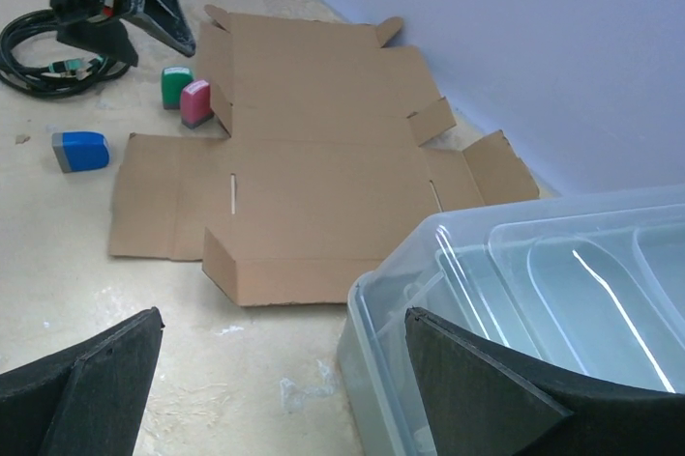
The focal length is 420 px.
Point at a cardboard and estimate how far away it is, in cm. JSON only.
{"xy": [288, 202], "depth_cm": 49.3}
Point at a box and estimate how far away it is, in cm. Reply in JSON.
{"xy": [550, 274], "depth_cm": 21.4}
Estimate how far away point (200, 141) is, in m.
0.527
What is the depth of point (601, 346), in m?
0.194
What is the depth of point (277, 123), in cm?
56.7
